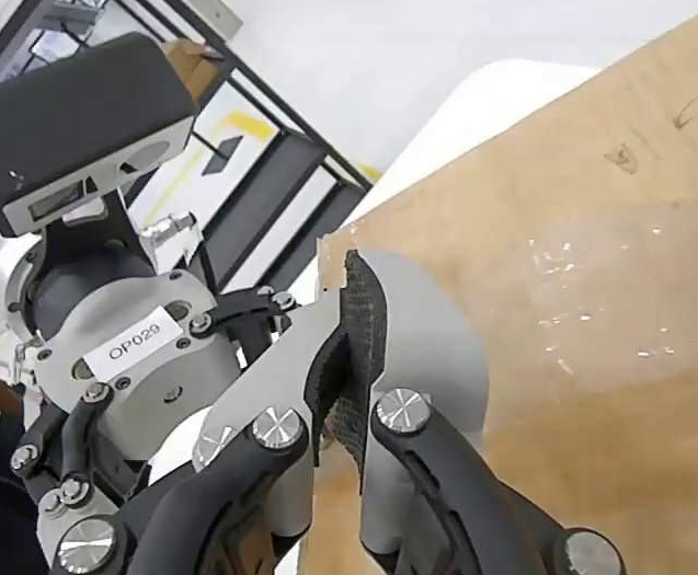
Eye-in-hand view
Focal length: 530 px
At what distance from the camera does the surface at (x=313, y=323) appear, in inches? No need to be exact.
4 in.
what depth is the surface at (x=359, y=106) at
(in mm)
2206 mm.
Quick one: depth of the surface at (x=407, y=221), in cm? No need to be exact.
24 cm.
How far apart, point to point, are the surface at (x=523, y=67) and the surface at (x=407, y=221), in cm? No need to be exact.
35 cm.
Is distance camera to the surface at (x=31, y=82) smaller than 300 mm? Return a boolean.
True
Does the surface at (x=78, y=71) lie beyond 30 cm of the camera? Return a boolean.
False
